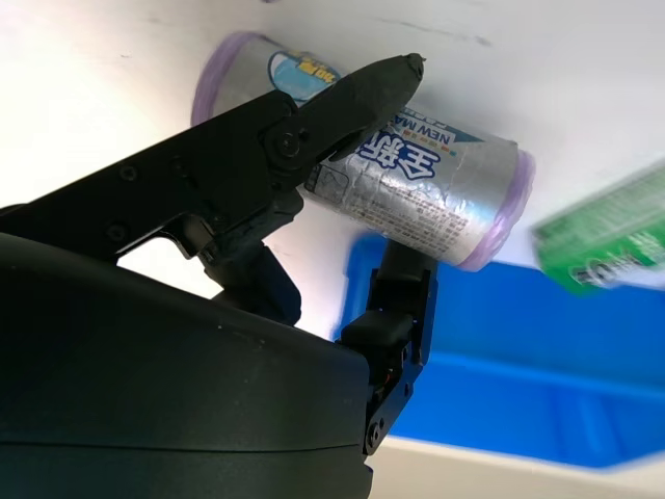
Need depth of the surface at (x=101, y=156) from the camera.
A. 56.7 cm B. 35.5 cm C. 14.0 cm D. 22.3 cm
D. 22.3 cm
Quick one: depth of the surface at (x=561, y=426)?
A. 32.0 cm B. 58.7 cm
A. 32.0 cm
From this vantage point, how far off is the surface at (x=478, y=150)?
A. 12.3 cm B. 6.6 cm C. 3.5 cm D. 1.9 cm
A. 12.3 cm
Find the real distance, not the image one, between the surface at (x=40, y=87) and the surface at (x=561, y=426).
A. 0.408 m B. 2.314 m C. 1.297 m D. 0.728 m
A. 0.408 m
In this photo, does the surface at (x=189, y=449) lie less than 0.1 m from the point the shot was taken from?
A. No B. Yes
B. Yes
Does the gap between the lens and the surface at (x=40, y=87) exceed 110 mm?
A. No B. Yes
B. Yes
